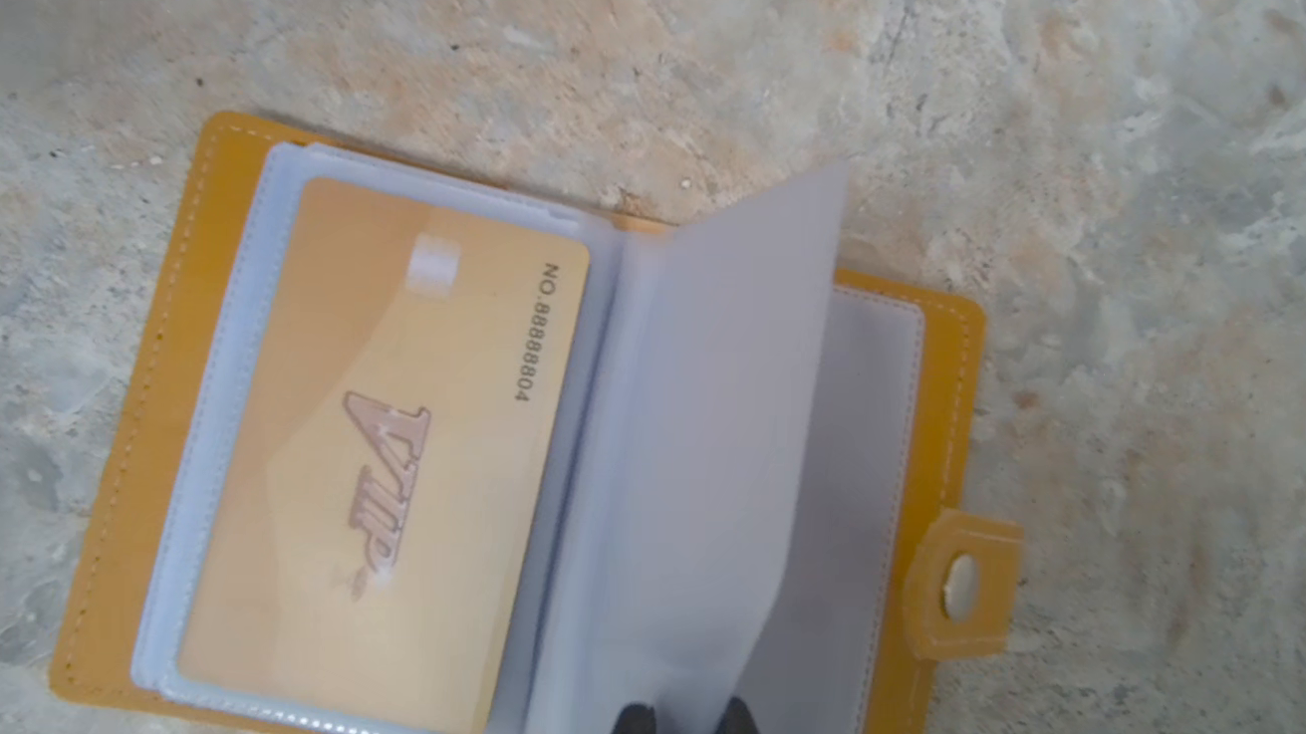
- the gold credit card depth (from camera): 120 mm.
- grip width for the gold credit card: 55 mm.
